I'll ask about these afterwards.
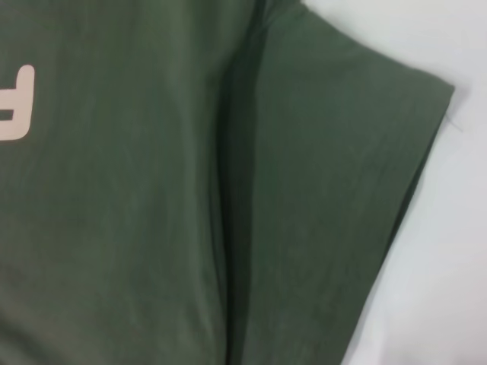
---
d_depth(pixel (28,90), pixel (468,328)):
3 inches
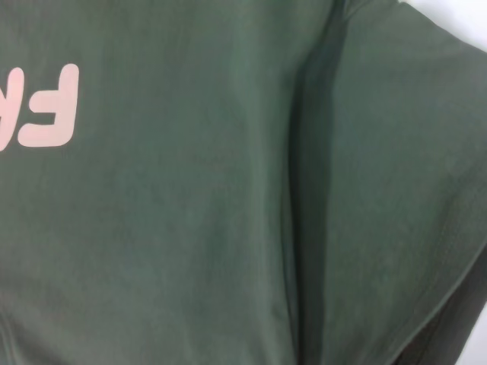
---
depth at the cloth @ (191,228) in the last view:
9 inches
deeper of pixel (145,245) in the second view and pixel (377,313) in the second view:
pixel (145,245) in the second view
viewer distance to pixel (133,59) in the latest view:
10 inches
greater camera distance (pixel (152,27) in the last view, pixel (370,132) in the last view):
pixel (152,27) in the last view
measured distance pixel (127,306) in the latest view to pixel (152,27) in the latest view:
6 inches
